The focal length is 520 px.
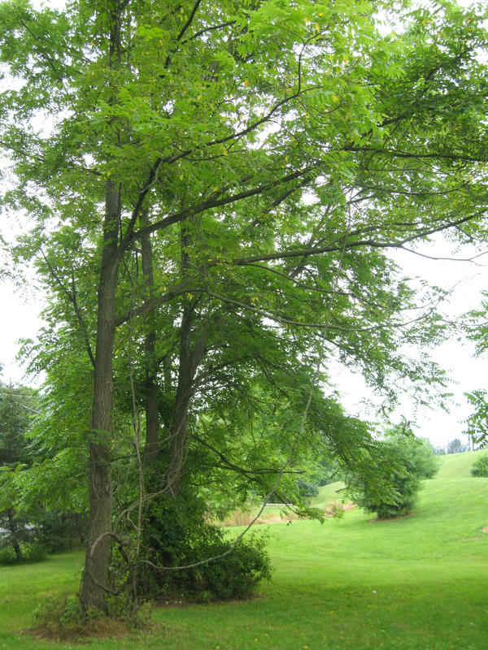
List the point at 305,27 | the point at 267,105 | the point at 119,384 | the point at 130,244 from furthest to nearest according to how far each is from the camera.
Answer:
1. the point at 119,384
2. the point at 130,244
3. the point at 267,105
4. the point at 305,27

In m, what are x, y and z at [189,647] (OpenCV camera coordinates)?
(-0.72, 4.25, 6.80)

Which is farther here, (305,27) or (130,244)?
(130,244)

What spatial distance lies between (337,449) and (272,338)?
2.44 meters

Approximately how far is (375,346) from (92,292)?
558 centimetres

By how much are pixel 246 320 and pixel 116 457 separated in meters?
3.50

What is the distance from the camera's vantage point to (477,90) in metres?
6.19

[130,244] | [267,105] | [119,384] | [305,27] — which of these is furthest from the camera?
[119,384]

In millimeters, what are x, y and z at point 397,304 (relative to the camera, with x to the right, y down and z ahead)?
(2547, -344, 8586)

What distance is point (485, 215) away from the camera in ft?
27.8

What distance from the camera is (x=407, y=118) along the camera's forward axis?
21.5 ft

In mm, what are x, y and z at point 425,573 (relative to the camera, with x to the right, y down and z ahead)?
(5344, 7304, 15195)

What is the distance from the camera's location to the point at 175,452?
1026 cm

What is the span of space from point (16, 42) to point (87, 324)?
503 cm

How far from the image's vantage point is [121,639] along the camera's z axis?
22.4 ft

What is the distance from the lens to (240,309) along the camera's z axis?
32.6ft

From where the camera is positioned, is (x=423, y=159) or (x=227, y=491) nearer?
(x=423, y=159)

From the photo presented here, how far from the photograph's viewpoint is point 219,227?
916 centimetres

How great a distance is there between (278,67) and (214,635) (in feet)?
26.3

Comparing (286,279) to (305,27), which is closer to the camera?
(305,27)

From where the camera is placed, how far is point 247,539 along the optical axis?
12.3 m

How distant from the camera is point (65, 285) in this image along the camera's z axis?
9641 millimetres

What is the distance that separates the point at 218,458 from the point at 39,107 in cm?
792
